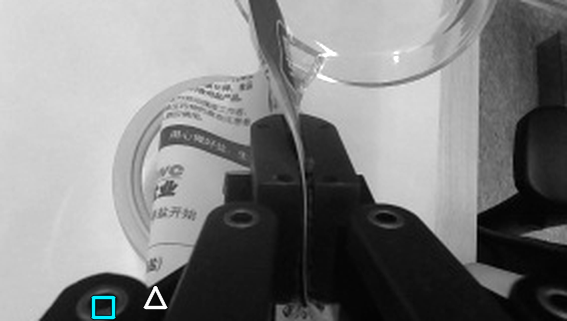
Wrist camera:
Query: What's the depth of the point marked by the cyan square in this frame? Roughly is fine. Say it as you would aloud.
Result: six centimetres
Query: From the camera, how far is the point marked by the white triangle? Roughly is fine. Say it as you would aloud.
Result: six centimetres
